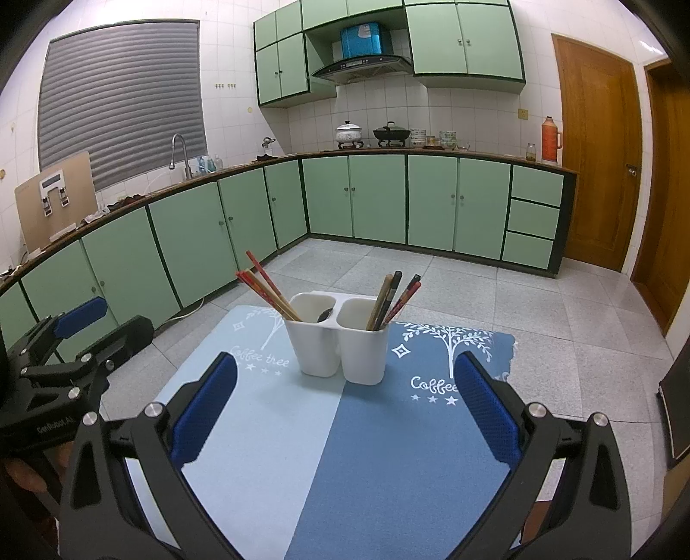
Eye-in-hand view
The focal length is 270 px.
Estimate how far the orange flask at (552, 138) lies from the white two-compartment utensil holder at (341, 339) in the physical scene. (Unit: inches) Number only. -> 75.6
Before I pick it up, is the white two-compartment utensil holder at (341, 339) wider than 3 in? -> Yes.
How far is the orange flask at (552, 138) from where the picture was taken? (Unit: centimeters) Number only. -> 117.0
